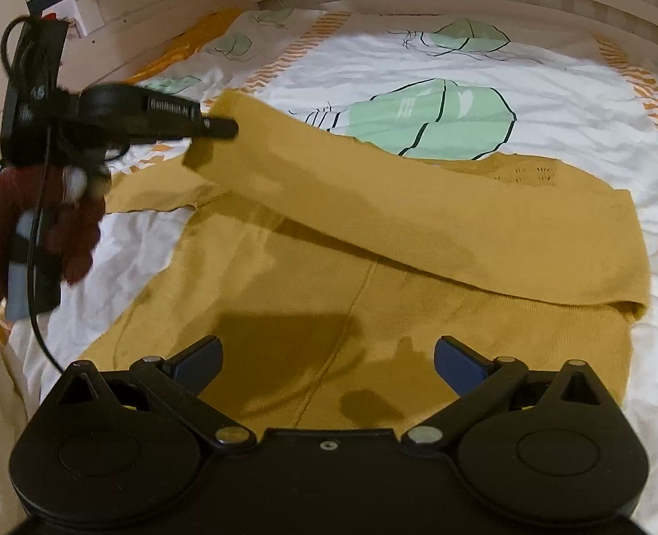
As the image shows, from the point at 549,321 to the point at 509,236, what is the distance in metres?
0.07

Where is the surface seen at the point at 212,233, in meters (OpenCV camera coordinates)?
(-0.110, -0.032, 0.297)

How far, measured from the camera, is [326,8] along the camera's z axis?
2.957 feet

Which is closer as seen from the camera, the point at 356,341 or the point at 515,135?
the point at 356,341

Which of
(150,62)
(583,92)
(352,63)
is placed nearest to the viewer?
(583,92)

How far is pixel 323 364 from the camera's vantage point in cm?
19.2

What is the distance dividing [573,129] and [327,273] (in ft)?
1.13

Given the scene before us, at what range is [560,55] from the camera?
1.536 ft

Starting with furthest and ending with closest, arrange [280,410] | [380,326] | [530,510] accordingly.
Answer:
[380,326], [280,410], [530,510]

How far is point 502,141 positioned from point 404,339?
256 millimetres

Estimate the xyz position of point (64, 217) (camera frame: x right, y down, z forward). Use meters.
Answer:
(-0.150, -0.028, 0.139)

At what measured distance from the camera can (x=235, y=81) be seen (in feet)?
2.14

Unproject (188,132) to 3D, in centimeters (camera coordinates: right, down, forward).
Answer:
(-8.4, -8.1, 17.2)

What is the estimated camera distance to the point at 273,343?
8.22 inches

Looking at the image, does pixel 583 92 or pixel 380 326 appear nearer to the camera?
pixel 380 326

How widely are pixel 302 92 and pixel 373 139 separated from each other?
21.7 centimetres

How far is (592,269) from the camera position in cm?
17.6

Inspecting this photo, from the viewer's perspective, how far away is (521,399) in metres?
0.08

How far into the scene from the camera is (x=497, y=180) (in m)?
0.25

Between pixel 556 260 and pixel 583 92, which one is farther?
pixel 583 92

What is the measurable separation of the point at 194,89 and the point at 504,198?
69.3cm

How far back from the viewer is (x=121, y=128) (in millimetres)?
135

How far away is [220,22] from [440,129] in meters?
1.00
